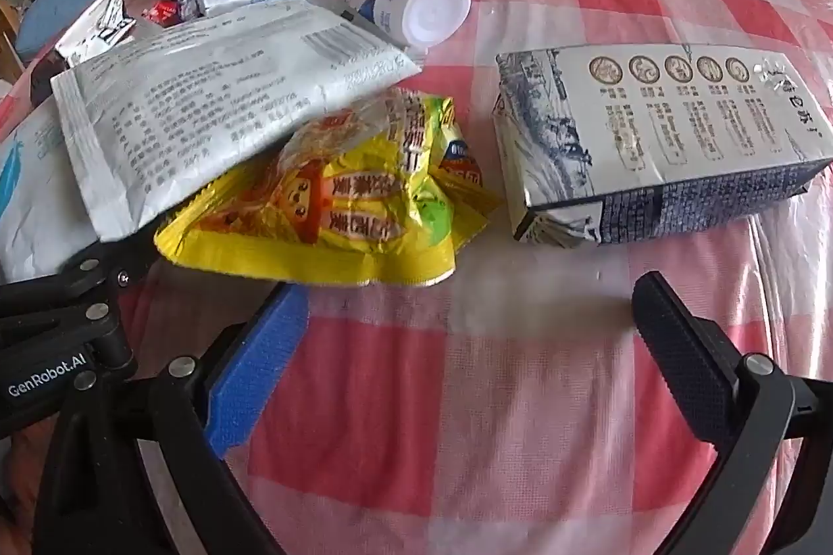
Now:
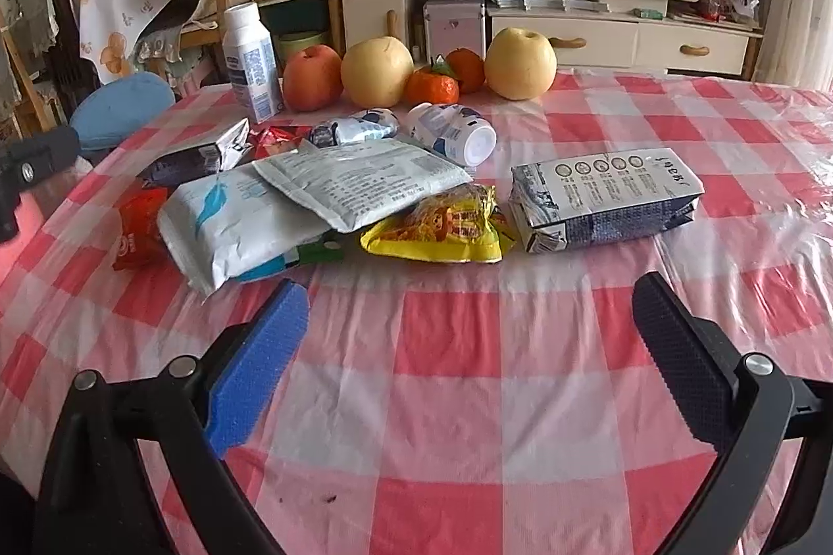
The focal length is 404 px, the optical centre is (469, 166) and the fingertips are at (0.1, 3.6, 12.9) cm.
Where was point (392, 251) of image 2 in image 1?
[217, 261]
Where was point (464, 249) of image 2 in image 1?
[363, 262]
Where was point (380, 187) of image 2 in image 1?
[215, 109]
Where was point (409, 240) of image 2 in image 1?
[249, 236]
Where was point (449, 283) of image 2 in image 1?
[352, 303]
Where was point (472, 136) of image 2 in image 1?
out of view
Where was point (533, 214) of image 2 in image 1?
[535, 174]
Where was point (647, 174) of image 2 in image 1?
[758, 100]
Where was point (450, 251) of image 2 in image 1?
[332, 264]
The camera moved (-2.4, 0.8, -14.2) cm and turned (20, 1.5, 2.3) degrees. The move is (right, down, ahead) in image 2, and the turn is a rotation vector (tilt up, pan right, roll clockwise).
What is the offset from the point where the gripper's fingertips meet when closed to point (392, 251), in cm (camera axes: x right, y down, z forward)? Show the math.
Match in image 1: (217, 261)
Lens distortion: too large to triangulate
Depth by eye ≈ 21.4 cm
Right of the camera ≈ -4.2 cm
Down from the camera ≈ 4.6 cm
Offset = (right, down, depth) − fingertips = (-4.2, 4.6, 21.4) − (0.1, 3.6, 12.9) = (-4.3, 1.0, 8.5) cm
Between the fingers? no
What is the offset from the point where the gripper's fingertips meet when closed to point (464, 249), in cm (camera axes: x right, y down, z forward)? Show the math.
Match in image 1: (363, 262)
Lens distortion: small
Without the rotation = (363, 262) rotated by (-20, -1.5, -2.3) degrees = (340, 439)
Parallax in y = 439 − 249 = 190 px
Pixels from centre = 439 − 166 = 273 px
Depth = (focal length × move down − pixels from centre × move ahead) / parallax = (404 × 0.8 − 273 × (-14.2)) / 190 = (323.2 − (-3876.6)) / 190 = 4199.8 / 190 = 22.1 cm
Right of the camera = (x − centre x) × depth / focal length = (464 − 469) × 22.1 / 404 = -0.3 cm
Down from the camera = (y − centre y) × depth / focal length = (249 − 166) × 22.1 / 404 = 4.5 cm
Offset = (right, down, depth) − fingertips = (-0.3, 4.5, 22.1) − (0.1, 3.6, 12.9) = (-0.4, 0.9, 9.2) cm
Between the fingers? no
